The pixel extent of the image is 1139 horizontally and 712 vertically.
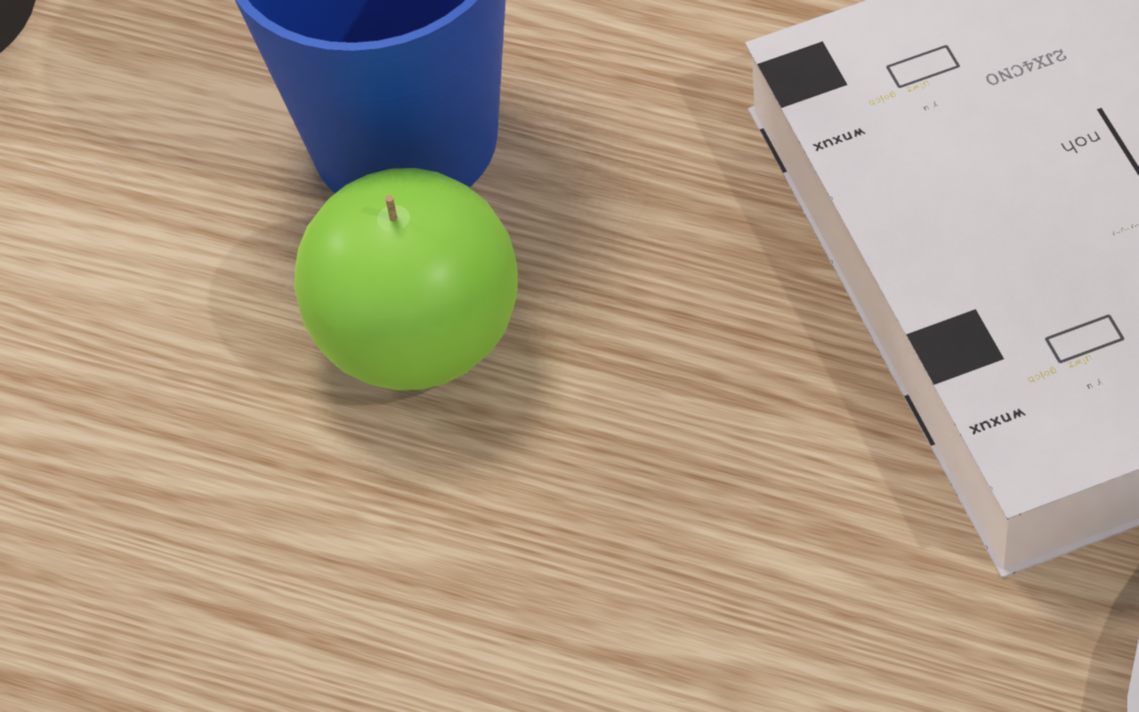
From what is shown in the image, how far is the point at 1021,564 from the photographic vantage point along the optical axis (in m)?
0.886

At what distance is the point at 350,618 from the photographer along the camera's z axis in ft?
2.934

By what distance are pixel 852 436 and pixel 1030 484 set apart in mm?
73

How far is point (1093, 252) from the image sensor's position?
906 mm

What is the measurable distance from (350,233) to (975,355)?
192 millimetres

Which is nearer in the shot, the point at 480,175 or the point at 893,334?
the point at 893,334

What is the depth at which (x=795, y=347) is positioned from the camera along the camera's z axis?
0.937 meters

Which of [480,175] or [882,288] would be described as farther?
[480,175]

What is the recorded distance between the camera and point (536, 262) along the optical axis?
96.3 cm

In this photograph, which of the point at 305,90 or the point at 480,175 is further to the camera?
the point at 480,175

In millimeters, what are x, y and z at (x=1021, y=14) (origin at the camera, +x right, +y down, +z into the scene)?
(146, -110, 960)

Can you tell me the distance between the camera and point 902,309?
35.41 inches

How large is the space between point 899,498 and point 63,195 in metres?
0.301

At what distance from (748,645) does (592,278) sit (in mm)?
144

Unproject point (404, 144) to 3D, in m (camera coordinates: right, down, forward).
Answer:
(-0.052, -0.067, 0.939)

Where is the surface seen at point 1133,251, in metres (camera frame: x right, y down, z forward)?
(0.172, -0.032, 0.905)

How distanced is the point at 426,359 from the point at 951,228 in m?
0.167

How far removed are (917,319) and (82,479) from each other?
0.265 m

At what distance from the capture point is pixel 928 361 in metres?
0.888

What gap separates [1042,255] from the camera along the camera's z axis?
907 millimetres

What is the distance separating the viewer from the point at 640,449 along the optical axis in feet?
3.019
